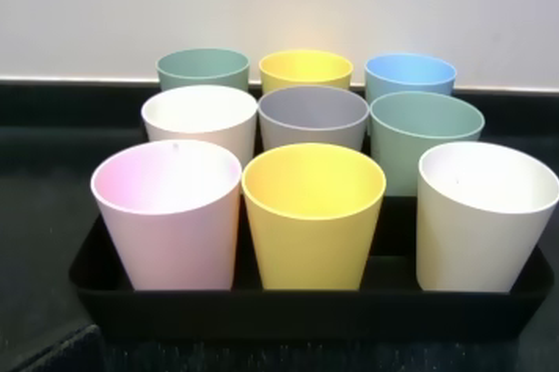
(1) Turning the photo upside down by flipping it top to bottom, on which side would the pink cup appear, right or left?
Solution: Left
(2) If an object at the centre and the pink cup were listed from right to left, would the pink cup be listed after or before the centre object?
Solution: After
